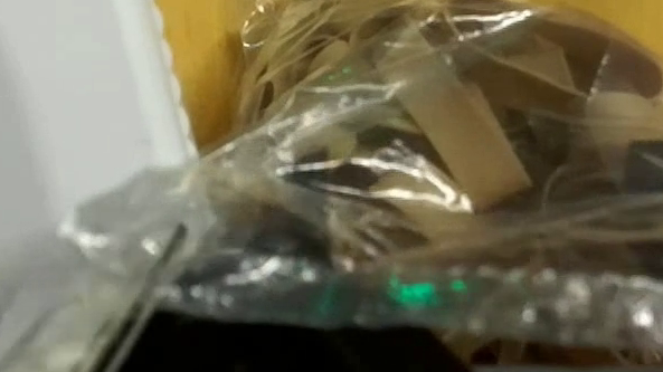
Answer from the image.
Operator: From the camera, how far is the spot at pixel [37, 239]?
Options: 8.4 centimeters | 5.2 centimeters | 13.6 centimeters
Robot: 13.6 centimeters
Operator: Let me know the depth of the spot at pixel [248, 46].
Options: 28.5 centimeters | 5.0 centimeters | 15.9 centimeters | 8.9 centimeters
Robot: 28.5 centimeters
Operator: distance camera the spot at pixel [49, 55]
Options: 7.7 centimeters | 13.0 centimeters
Robot: 13.0 centimeters
Operator: How far away does the spot at pixel [179, 45] sit from the point where this was shot?
Options: 50.5 centimeters | 29.0 centimeters
Robot: 29.0 centimeters
Operator: Depth to the spot at pixel [54, 162], please.
Options: 93.7 centimeters | 13.3 centimeters | 25.5 centimeters | 48.9 centimeters
Robot: 13.3 centimeters
